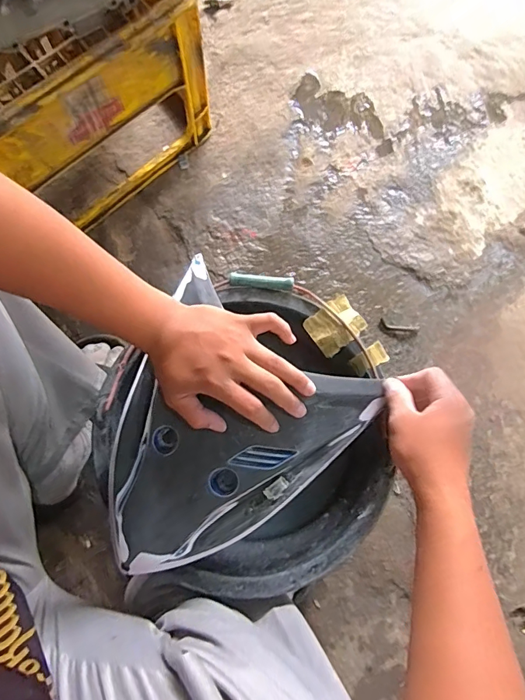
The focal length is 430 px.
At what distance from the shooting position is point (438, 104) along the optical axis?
0.867m

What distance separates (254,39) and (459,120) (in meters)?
0.443

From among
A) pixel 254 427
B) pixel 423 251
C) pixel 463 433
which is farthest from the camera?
pixel 423 251

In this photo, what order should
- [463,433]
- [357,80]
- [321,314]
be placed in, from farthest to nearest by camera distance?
[357,80] > [321,314] > [463,433]

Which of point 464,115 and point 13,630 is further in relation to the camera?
point 464,115

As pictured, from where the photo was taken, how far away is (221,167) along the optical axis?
0.830 m

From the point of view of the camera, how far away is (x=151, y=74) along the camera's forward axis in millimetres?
642

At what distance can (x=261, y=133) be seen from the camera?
33.32 inches

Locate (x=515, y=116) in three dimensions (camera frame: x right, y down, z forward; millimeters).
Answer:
(499, -459, 855)

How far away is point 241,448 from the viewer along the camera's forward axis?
0.434m

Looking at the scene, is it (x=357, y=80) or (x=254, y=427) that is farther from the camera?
(x=357, y=80)

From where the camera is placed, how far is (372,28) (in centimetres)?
89.7

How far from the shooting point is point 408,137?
0.846m

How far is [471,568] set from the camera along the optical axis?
0.319m

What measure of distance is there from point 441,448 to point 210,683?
249mm

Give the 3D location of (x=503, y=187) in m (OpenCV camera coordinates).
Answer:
(0.459, -0.309, 0.825)

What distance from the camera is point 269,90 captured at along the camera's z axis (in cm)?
86.7

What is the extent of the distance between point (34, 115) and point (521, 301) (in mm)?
822

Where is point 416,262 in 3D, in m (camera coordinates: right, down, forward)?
(0.280, -0.160, 0.791)

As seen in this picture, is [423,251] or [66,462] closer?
[66,462]

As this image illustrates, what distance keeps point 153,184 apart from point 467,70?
2.217 ft

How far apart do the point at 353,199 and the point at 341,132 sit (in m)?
0.148

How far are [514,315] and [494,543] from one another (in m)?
0.393
